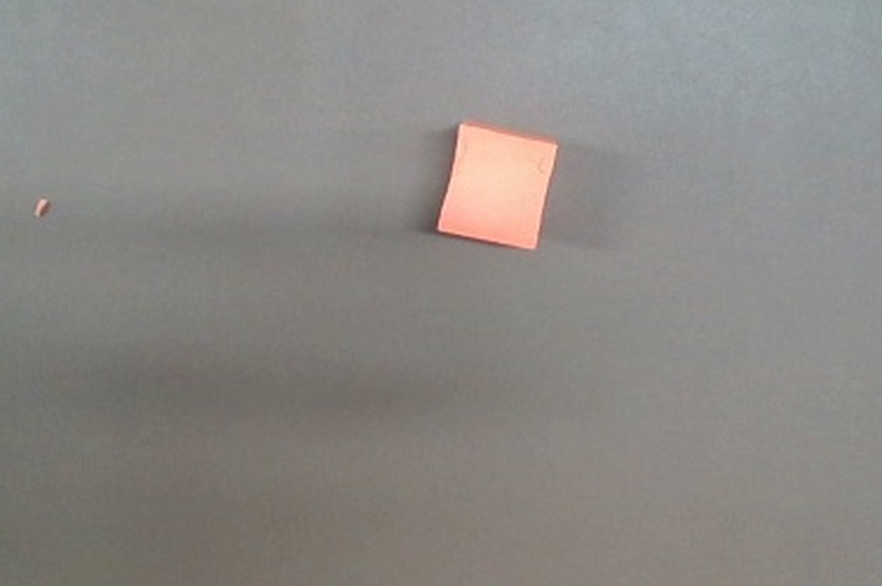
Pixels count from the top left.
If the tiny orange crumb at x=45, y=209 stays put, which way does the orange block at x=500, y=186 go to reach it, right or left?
left
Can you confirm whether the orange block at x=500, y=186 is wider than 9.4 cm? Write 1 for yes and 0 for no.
0
